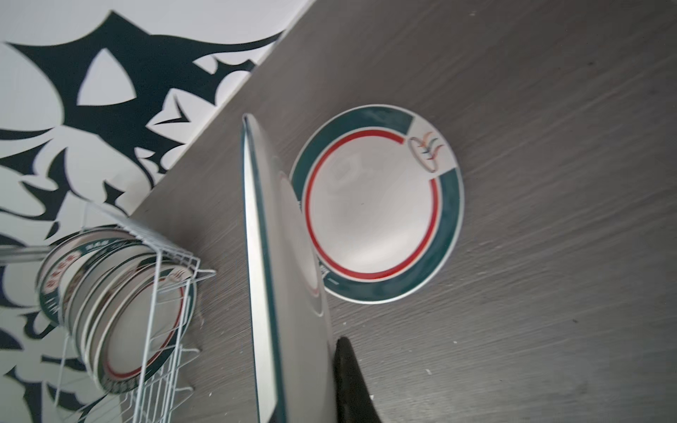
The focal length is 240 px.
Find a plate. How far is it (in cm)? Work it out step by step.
Pixel: (377, 182)
Opposite edges: (354, 108), (412, 292)
Apparent span = sqrt((412 - 354)**2 + (292 - 108)**2) = 193 px
Actual span ~ 20.3 cm
Depth = focal length * actual span / apparent span = 240 * 20.3 / 193 = 25.2 cm
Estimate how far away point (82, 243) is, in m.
0.42
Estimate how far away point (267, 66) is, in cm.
41.2
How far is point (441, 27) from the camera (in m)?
0.27
